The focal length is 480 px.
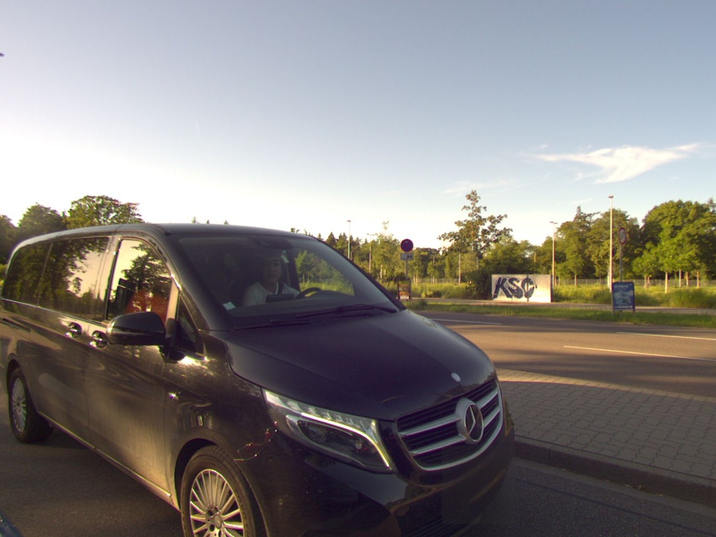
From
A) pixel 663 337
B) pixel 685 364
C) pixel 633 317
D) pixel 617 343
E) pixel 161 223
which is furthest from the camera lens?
pixel 633 317

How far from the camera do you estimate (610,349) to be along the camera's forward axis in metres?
9.11

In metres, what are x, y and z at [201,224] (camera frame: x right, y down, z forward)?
(-1.17, -0.32, 3.62)

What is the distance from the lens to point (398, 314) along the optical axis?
3447 mm

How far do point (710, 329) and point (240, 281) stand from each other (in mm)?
13918

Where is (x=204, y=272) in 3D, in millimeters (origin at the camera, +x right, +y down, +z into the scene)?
(-1554, 37, 4873)

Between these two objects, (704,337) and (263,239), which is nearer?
(263,239)

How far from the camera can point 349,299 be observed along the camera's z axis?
352 cm

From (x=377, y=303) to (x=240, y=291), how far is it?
3.94 ft

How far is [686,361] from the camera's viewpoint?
7683 mm

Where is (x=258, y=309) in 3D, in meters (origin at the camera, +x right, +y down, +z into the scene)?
(-0.87, 0.35, 4.20)

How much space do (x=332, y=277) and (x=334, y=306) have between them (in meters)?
0.73

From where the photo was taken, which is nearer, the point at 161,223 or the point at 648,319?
the point at 161,223

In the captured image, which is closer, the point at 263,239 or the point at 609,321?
the point at 263,239

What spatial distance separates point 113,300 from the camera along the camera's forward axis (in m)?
3.48

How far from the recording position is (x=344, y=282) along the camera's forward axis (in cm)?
385

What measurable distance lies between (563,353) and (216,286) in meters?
6.69

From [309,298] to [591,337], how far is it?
9237 mm

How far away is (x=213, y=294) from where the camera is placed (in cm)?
417

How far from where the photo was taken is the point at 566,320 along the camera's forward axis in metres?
15.9

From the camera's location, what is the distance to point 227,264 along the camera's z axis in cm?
413

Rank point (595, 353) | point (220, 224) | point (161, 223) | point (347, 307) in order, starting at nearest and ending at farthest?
point (347, 307) < point (161, 223) < point (220, 224) < point (595, 353)

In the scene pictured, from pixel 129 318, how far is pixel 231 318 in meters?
0.81
